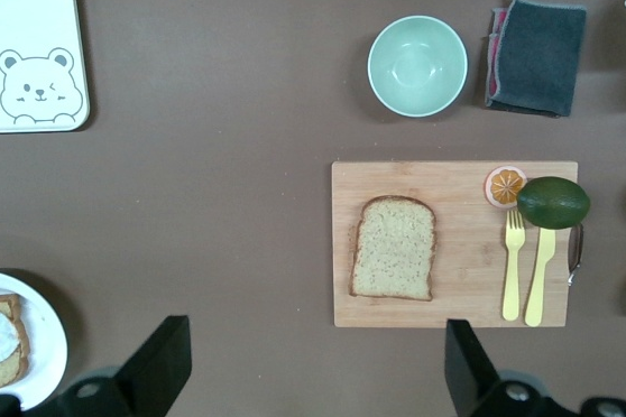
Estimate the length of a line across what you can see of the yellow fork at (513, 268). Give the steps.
Real size ≈ 15.8 cm
Edges: (512, 320), (515, 210)
Apparent size = sqrt((515 - 512)^2 + (320 - 210)^2) = 110 px
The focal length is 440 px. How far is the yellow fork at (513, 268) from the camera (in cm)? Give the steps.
Distance = focal length * real size / apparent size = 440 * 15.8 / 110 = 63.2 cm
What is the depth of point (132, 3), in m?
0.575
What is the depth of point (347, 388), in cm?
65.0
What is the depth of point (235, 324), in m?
0.641
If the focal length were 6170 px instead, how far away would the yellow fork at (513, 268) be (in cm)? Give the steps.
Distance = focal length * real size / apparent size = 6170 * 15.8 / 110 = 886.2 cm
